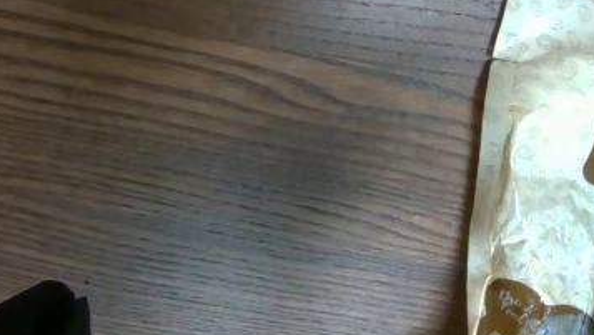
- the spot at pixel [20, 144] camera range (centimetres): 20.2
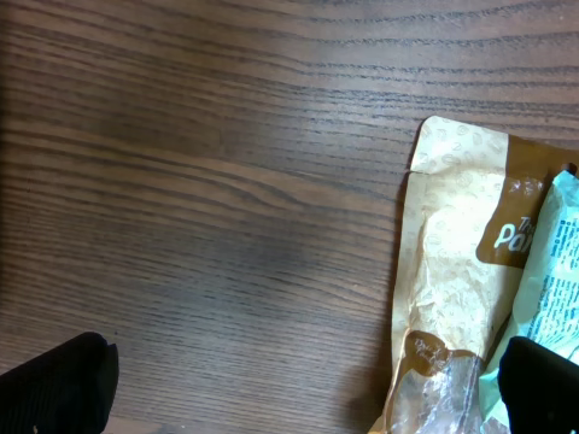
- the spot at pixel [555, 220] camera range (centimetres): 17.4
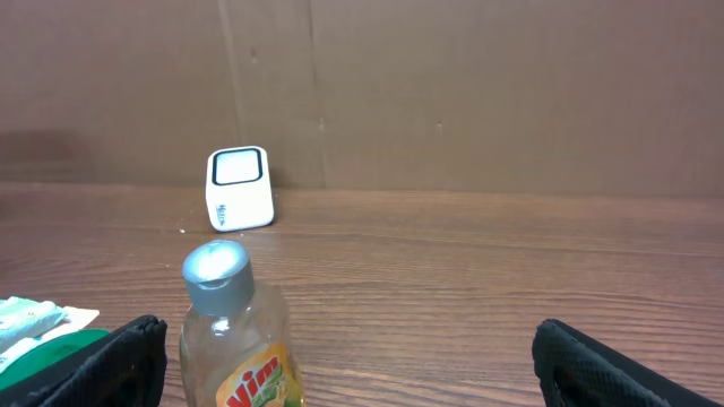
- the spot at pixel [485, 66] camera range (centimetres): 52.5
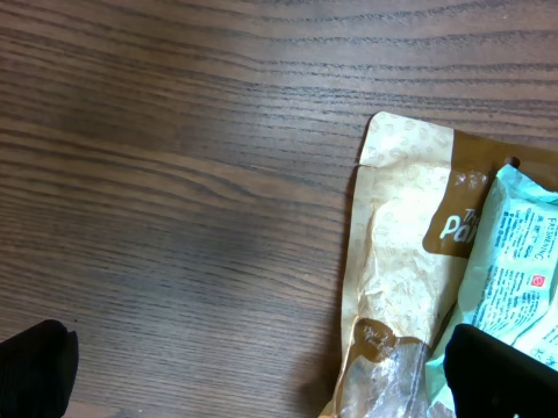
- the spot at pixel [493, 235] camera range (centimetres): 18.4
